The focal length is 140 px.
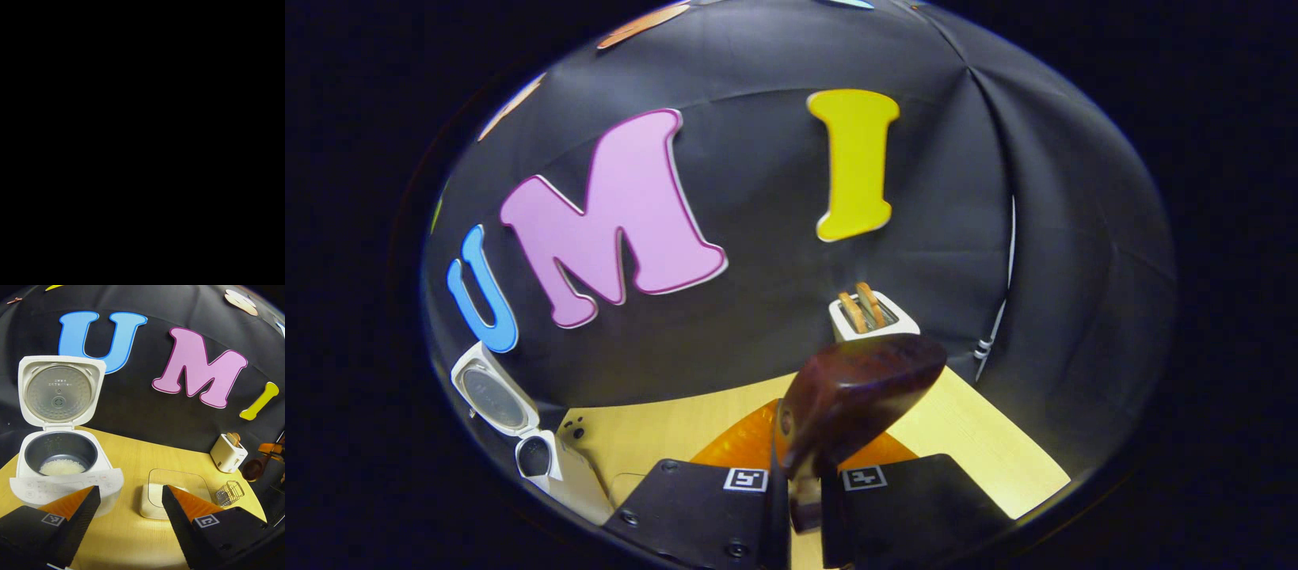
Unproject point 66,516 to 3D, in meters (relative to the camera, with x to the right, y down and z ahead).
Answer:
(-0.054, 0.075, 0.069)

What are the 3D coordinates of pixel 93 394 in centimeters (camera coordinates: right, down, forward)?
(-14.8, -11.3, 38.4)

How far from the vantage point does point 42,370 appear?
0.821 feet

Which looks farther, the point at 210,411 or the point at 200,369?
the point at 210,411

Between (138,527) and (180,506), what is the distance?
31.8 cm

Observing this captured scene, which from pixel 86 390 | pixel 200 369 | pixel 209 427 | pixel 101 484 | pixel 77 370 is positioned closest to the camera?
pixel 101 484

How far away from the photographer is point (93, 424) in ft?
2.16

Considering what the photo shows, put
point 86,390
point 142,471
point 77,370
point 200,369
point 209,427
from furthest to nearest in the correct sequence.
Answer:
1. point 209,427
2. point 142,471
3. point 200,369
4. point 86,390
5. point 77,370

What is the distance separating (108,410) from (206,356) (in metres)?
0.48

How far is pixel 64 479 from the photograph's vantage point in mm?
198

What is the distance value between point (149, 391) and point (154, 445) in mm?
351

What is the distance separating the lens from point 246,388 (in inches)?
18.25

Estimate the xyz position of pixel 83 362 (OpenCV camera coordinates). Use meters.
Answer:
(-0.149, -0.192, 0.295)

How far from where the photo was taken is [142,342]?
0.39 metres

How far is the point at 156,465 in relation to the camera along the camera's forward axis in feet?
1.94

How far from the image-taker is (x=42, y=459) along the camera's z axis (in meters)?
0.35

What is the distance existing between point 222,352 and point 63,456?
0.74m

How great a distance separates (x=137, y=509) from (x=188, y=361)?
1.950ft

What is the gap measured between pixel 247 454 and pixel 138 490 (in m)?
0.65

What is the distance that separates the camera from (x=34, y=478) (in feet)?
0.56

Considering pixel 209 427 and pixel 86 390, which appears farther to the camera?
pixel 209 427

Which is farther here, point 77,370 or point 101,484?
point 77,370

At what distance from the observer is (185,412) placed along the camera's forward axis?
589 millimetres
